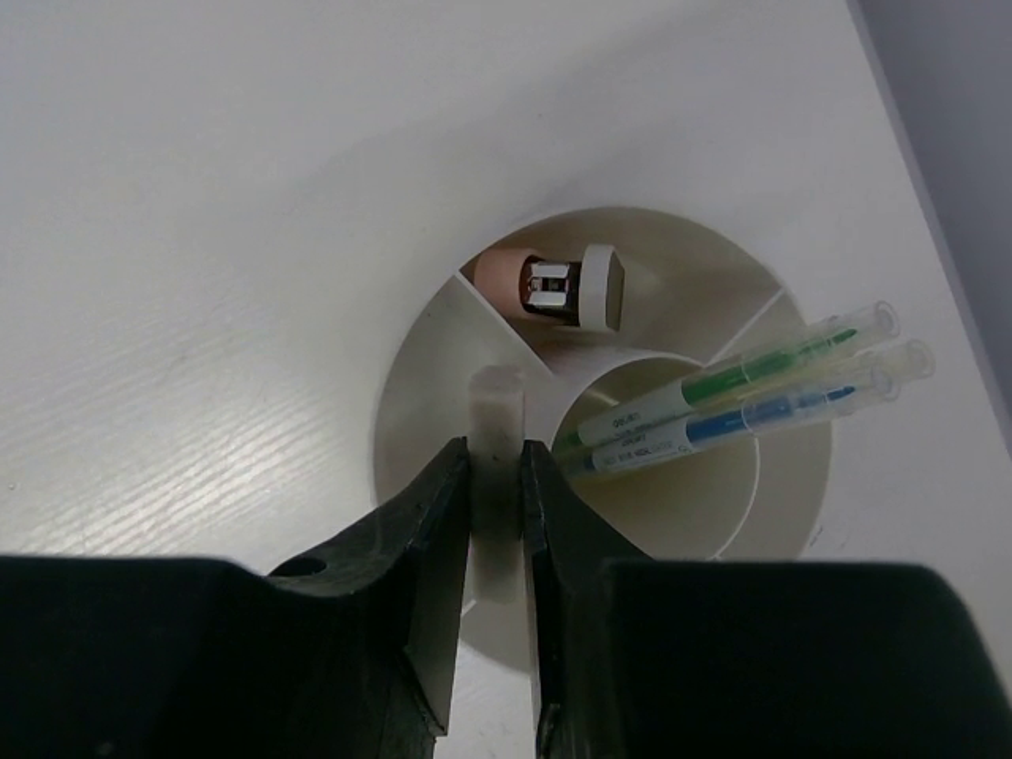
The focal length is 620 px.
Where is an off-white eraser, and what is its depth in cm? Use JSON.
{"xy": [497, 386], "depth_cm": 13.3}
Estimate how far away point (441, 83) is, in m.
0.258
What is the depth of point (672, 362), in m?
0.166
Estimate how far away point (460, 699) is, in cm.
28.1
